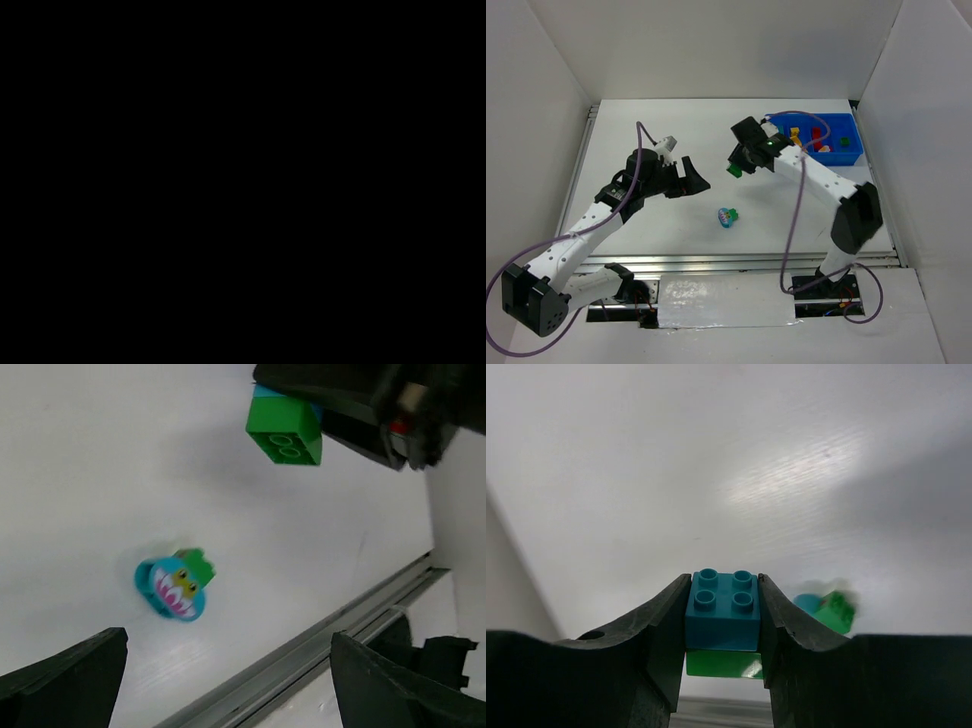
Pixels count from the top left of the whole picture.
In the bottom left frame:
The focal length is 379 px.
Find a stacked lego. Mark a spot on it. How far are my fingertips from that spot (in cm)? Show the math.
Where the fingertips would meet: pixel (225, 640), depth ≈ 14.9 cm
Stacked lego: pixel (285, 430), depth ≈ 19.7 cm
Ahead = object depth - fingertip depth = 19.7 - 14.9 = 4.8 cm
Right of the fingertips ≈ 3.0 cm
Down from the fingertips ≈ -10.5 cm
Total distance = sqrt(ahead^2 + right^2 + down^2) = sqrt(4.8^2 + 3.0^2 + (-10.5)^2) = 11.9 cm
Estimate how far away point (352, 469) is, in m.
0.530
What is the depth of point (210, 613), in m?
0.386
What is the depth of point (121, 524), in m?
0.322
